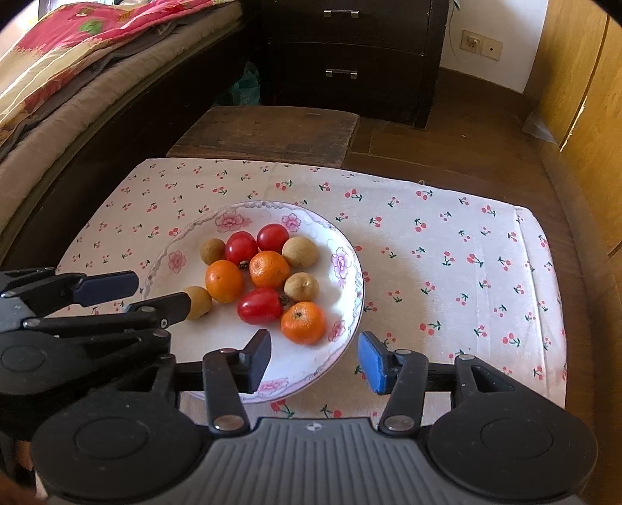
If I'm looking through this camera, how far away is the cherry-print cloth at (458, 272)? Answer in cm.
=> 26
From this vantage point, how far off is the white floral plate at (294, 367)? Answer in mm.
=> 206
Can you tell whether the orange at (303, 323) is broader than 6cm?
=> No.
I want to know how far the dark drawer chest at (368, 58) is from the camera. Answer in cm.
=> 65
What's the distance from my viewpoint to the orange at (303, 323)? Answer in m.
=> 0.21
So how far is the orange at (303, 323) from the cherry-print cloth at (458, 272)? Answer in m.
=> 0.16
